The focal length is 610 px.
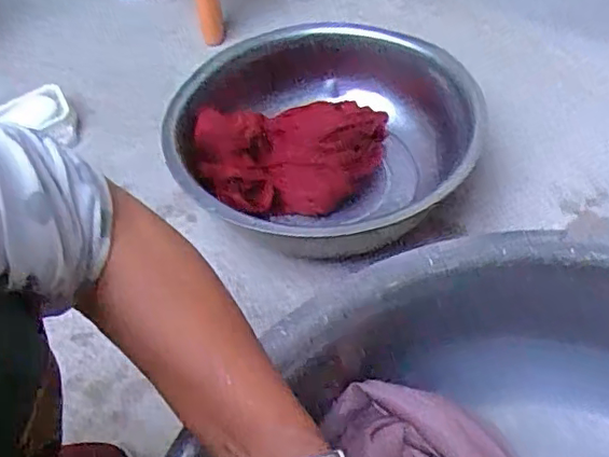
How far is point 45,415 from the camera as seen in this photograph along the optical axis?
35.3 cm

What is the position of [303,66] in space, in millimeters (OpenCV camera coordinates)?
(-1, -226, 855)

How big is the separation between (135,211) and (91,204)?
0.04 metres

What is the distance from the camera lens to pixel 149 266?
0.34 m

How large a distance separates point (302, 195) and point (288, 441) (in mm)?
480

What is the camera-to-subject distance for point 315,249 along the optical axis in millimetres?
673

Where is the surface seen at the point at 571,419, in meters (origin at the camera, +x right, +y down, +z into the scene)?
(0.229, 0.164, 0.516)

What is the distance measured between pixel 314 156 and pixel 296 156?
0.02 m

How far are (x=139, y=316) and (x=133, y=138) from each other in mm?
687

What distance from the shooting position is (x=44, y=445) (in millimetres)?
366

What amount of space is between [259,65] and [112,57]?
1.262 feet

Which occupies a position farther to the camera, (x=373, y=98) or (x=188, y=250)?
(x=373, y=98)

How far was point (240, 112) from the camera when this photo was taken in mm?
783

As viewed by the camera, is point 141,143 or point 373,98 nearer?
point 373,98

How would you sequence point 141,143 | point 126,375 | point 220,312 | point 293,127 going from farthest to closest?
point 141,143 → point 293,127 → point 126,375 → point 220,312

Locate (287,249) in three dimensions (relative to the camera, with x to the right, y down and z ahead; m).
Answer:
(-0.019, 0.023, 0.683)

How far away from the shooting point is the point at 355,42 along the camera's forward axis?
831 millimetres

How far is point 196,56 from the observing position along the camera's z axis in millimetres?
1017

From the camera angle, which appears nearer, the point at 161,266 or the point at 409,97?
the point at 161,266

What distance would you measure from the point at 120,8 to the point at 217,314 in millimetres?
977

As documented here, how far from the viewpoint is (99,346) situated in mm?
661

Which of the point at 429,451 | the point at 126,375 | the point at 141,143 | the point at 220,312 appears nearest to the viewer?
the point at 220,312

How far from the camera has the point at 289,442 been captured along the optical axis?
0.31 meters
